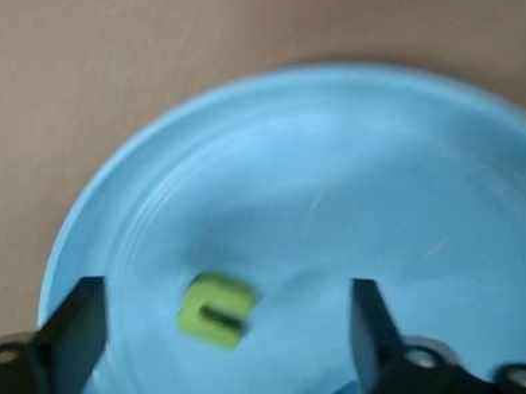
Counting only the direction the gripper points, the sky blue plate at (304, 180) is ahead of the jaw tips by 18 mm.
Getting the TCP in line with the sky blue plate takes 26 mm to the right and 40 mm up.
